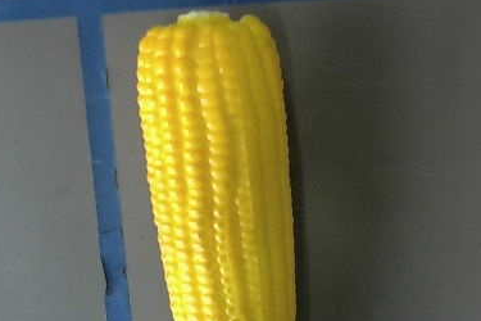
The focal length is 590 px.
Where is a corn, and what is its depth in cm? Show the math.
Location: (212, 100)
Opposite edges: (159, 237), (291, 224)
Size in pixels = sqrt((291 - 159)**2 + (237 - 224)**2) = 133 px
True size ~ 4.8 cm
Distance from the camera = focal length * true size / size in pixels = 590 * 4.8 / 133 = 21.3 cm
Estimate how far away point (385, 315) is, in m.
0.249
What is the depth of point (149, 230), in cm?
24.5
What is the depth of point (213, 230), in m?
0.203
